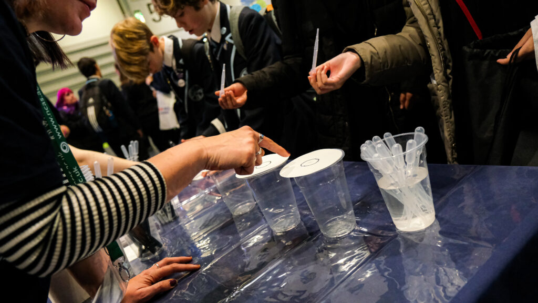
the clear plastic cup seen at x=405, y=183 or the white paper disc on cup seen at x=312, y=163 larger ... The clear plastic cup
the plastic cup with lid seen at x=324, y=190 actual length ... 4.6 inches
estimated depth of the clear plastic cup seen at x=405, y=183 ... 20.1 inches
